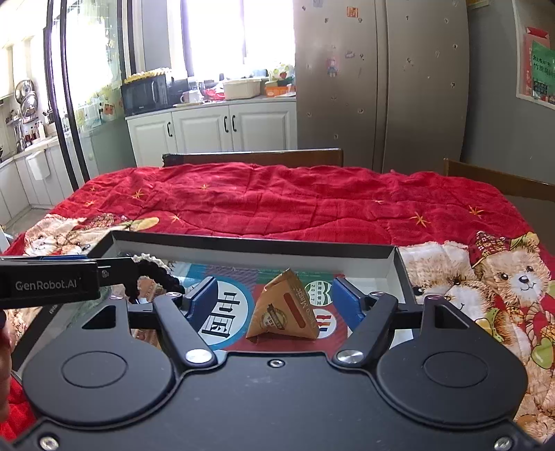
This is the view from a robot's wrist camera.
Seen from the camera, which is farther off, the red bear quilt at pixel [278, 201] or the brown paper packet at pixel [283, 309]? The red bear quilt
Which is more close to camera, the spot at [253, 107] or the spot at [269, 258]? The spot at [269, 258]
Can you tell if the spot at [90, 139] is closer to the camera than the spot at [378, 48]? No
